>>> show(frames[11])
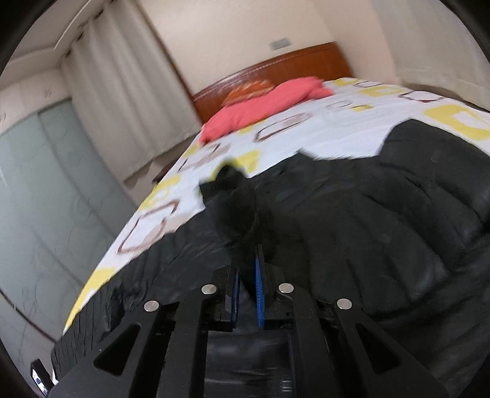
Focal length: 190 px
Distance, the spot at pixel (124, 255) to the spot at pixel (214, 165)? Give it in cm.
44.1
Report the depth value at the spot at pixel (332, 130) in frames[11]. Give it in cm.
47.8
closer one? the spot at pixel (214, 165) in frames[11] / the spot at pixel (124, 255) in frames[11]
spot at pixel (124, 255) in frames[11]
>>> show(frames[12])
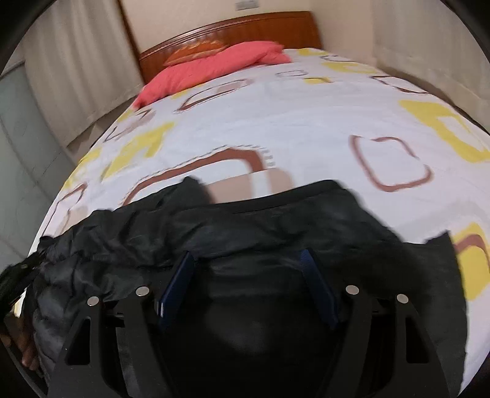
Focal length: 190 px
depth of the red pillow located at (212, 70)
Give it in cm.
74.7
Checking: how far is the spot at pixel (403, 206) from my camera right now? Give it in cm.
15.1
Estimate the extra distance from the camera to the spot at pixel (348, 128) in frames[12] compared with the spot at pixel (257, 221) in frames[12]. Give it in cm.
10.5
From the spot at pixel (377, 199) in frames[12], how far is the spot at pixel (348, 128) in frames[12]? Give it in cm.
14.7
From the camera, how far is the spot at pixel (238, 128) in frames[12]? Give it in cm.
31.6
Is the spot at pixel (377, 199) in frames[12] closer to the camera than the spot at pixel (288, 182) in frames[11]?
yes
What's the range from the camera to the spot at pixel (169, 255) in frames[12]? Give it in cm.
14.9
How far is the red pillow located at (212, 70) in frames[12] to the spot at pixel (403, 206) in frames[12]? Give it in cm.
96.1
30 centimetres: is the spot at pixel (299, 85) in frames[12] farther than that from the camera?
yes
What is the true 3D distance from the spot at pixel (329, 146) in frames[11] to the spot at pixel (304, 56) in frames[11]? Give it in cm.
129.6
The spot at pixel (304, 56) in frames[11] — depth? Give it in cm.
111.3
